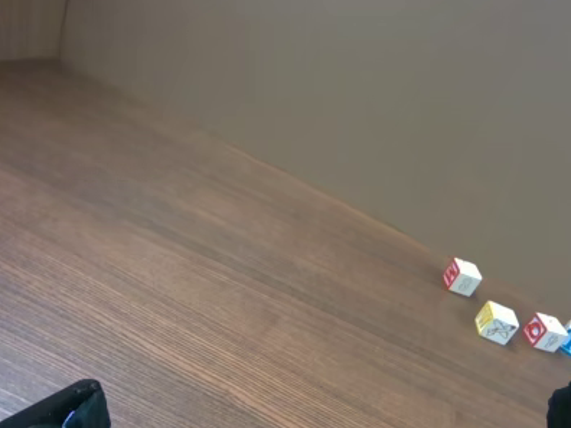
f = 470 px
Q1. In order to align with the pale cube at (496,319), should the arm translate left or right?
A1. right

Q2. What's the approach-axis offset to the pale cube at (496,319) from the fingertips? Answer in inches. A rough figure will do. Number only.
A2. 13

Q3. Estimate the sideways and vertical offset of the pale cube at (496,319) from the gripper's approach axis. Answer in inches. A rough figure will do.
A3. right: 6, then down: 8

